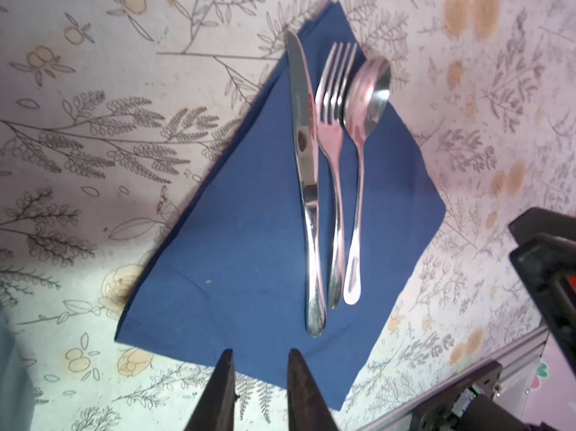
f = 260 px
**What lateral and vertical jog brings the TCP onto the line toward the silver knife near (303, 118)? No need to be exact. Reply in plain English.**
Adjust 3 centimeters right and 6 centimeters up.

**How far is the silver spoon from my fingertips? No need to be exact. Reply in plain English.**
The gap is 15 centimeters.

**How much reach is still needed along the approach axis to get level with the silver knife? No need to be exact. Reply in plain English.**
Approx. 10 centimeters.

